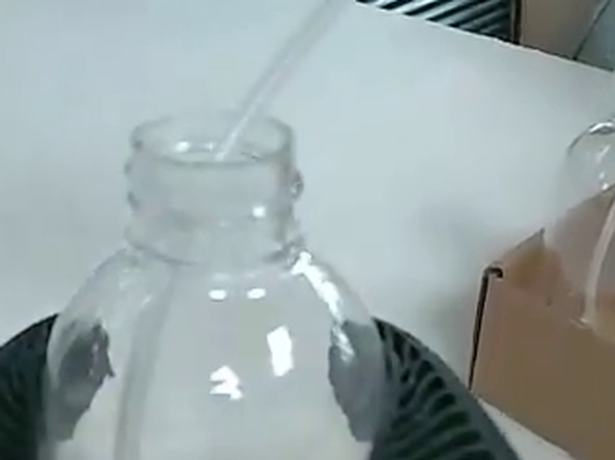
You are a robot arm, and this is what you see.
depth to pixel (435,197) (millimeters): 390
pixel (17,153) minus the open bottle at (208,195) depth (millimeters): 295
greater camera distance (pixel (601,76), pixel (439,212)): pixel (601,76)
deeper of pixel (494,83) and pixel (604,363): pixel (494,83)
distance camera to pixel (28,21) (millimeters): 553
